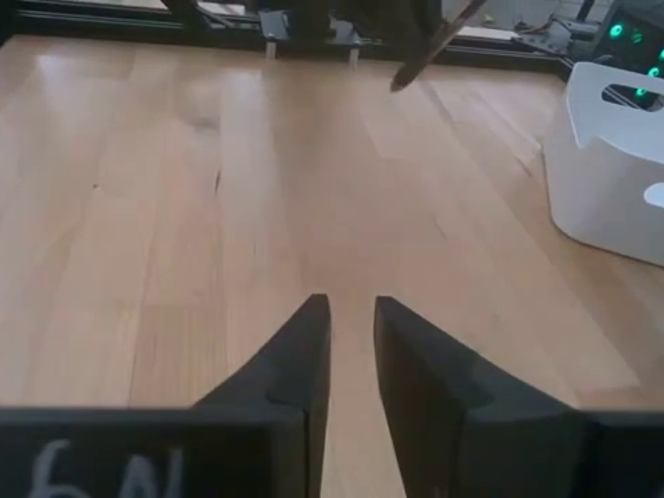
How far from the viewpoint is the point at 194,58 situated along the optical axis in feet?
1.724

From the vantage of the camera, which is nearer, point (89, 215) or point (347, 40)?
point (89, 215)

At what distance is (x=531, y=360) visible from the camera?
0.879 feet

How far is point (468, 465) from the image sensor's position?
0.193 feet

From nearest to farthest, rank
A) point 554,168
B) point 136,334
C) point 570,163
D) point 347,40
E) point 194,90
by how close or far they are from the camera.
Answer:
point 136,334 < point 570,163 < point 554,168 < point 194,90 < point 347,40

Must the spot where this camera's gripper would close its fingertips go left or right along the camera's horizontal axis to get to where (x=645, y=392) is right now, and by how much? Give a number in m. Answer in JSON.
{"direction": "right", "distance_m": 0.173}

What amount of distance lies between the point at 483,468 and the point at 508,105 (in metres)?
0.570

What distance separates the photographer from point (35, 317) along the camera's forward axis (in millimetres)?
235

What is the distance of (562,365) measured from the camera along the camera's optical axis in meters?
0.269

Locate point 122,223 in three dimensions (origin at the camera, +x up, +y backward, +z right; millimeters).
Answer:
(17, -299, -142)

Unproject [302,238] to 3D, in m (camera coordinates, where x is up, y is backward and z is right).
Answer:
(0.007, -0.315, -0.021)

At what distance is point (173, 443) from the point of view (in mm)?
34

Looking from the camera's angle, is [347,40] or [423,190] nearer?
[423,190]

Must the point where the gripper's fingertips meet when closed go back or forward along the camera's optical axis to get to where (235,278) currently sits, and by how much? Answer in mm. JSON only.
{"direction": "forward", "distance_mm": 168}

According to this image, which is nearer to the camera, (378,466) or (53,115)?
(378,466)

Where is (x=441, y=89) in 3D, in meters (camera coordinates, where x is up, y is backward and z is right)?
(0.197, -0.560, 0.135)

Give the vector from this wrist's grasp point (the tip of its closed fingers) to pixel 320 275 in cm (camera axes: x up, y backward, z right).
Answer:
(0.1, -18.2, -1.4)

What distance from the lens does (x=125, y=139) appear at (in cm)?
37.5

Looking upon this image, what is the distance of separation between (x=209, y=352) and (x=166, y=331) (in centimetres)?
2.7

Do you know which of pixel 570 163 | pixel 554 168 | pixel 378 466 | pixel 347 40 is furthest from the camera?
pixel 347 40

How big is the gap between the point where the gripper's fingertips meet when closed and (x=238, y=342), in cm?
15.1

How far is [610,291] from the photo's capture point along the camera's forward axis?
12.80 inches

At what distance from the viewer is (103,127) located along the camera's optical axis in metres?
0.383

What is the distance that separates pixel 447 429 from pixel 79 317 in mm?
234

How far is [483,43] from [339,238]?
20.07 inches

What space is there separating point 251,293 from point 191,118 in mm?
225

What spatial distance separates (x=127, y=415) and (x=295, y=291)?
0.244 m
